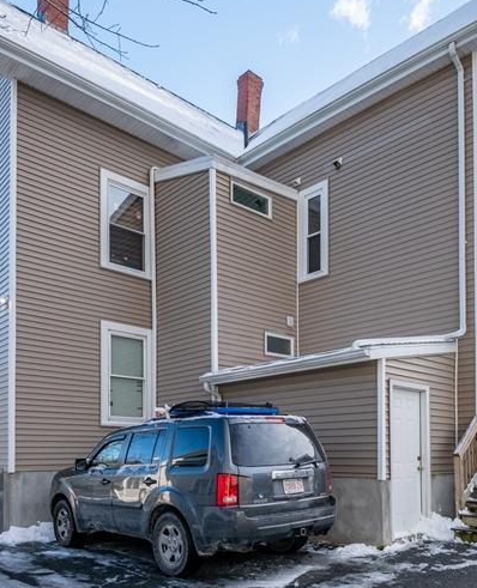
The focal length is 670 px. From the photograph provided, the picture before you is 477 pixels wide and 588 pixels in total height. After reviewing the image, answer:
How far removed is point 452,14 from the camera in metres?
14.5

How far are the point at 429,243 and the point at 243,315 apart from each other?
12.1ft

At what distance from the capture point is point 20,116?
467 inches

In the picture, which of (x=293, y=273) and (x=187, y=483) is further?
(x=293, y=273)

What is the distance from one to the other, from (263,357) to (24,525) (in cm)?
520

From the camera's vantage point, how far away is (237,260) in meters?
12.9

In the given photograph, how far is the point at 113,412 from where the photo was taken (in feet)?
41.1

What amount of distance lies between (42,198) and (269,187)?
14.8 ft

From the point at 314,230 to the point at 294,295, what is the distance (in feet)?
4.73

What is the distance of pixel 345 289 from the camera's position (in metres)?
13.1

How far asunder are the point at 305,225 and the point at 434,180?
10.5 feet

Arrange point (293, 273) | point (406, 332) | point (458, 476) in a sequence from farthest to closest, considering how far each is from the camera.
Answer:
point (293, 273)
point (406, 332)
point (458, 476)

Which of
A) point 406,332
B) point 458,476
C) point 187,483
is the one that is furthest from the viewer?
point 406,332

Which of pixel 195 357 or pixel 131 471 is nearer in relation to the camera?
pixel 131 471

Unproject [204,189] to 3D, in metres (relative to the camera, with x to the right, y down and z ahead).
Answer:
(-0.65, -2.00, 12.80)

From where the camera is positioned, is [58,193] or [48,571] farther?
[58,193]

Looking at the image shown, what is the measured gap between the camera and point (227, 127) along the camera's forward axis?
2003 centimetres

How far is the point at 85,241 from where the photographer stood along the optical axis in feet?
41.2

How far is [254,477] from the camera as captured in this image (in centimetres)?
710

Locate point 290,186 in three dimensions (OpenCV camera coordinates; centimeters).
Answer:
(114, -236, 1460)

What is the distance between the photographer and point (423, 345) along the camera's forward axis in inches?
393

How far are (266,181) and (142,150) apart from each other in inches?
105

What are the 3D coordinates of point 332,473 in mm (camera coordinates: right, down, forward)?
(1358, 2593, 9662)
